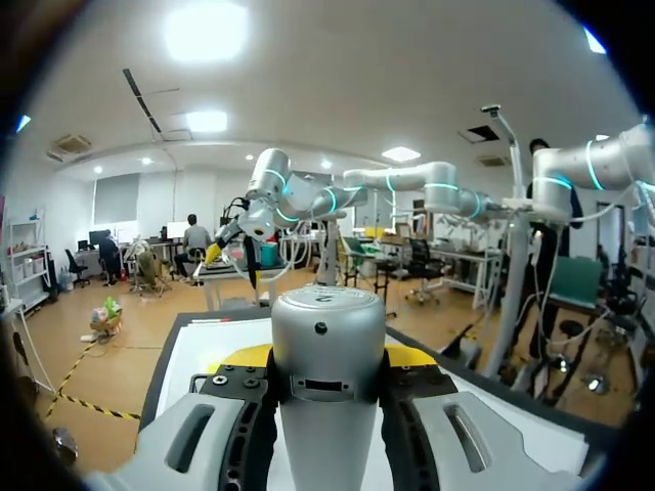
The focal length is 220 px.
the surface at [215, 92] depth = 1.7m
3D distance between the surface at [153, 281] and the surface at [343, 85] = 3.9m
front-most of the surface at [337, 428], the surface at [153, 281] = the surface at [337, 428]
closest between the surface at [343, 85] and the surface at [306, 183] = the surface at [306, 183]
